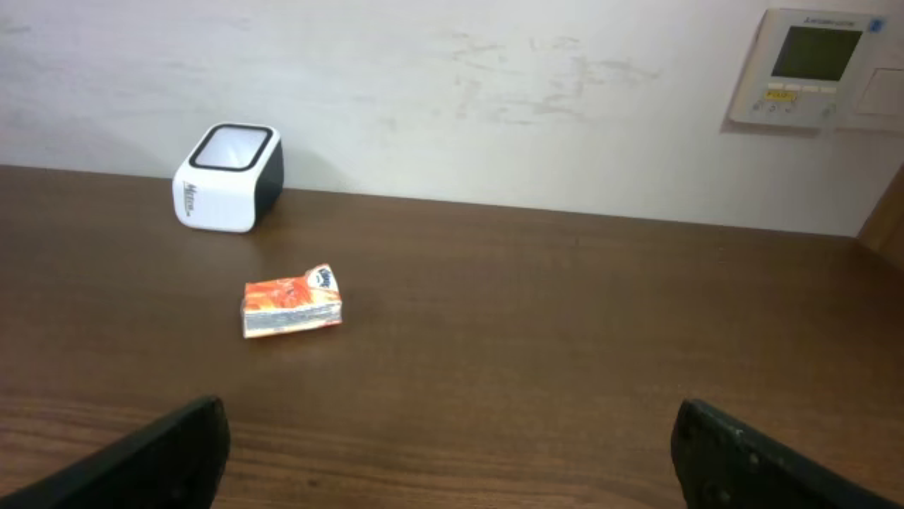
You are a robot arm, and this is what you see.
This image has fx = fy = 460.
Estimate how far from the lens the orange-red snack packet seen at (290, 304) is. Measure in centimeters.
35.4
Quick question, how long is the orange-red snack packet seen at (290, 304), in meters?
0.072
